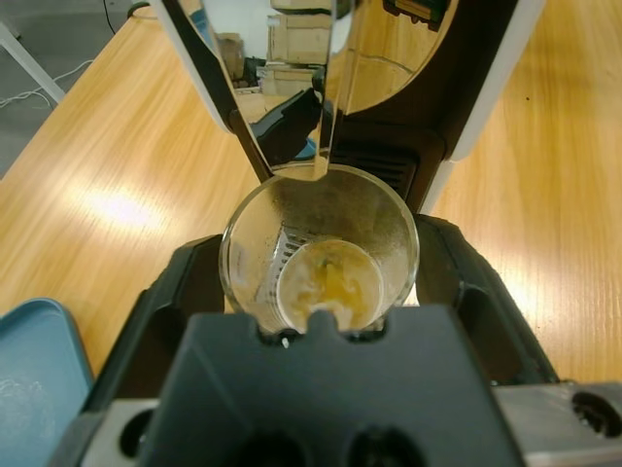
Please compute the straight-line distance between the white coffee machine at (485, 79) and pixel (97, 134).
approx. 36.4 centimeters
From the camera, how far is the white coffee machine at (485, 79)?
approx. 7.5 centimeters
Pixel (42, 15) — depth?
approx. 208.6 centimeters
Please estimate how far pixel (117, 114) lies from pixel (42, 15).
approx. 311.9 centimeters
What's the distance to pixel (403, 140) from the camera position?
approx. 10.4 centimeters
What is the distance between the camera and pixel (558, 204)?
approx. 21.6 centimeters
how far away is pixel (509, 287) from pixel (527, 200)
approx. 7.4 centimeters
